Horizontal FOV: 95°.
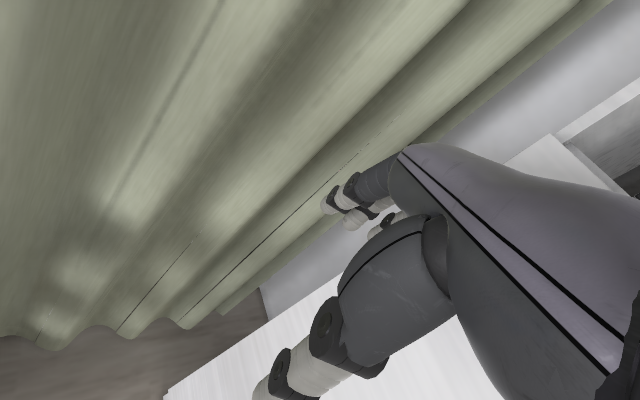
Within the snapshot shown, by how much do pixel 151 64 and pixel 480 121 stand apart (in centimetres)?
102.0

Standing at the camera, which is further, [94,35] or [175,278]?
[175,278]

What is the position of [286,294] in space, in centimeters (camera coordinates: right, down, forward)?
(-17.8, 50.3, 155.3)

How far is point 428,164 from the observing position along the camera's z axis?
0.10m

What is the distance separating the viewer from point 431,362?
0.45 metres

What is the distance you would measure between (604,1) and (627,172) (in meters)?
0.43

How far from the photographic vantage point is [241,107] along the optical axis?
0.50 meters

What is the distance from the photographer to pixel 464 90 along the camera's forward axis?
0.62 metres

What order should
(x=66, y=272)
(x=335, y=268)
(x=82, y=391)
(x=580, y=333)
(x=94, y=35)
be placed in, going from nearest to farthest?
(x=580, y=333) < (x=94, y=35) < (x=66, y=272) < (x=82, y=391) < (x=335, y=268)

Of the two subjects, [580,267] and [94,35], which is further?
[94,35]

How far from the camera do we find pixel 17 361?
2.990 feet

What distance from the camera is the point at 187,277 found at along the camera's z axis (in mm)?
868

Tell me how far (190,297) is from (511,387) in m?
1.27

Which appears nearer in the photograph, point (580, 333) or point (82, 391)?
point (580, 333)

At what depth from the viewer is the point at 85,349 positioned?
1.03 meters

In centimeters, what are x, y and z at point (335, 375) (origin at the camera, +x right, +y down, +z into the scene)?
(0.5, 5.9, 9.8)

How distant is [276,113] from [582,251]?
1.853 feet

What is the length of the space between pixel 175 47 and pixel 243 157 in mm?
266

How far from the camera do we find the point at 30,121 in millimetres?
362

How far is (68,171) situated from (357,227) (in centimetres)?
56.0

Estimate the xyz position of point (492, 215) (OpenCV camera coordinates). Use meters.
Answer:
(0.036, 0.003, 0.060)

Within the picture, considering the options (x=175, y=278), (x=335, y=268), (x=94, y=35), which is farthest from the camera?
(x=335, y=268)

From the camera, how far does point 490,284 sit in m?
0.05
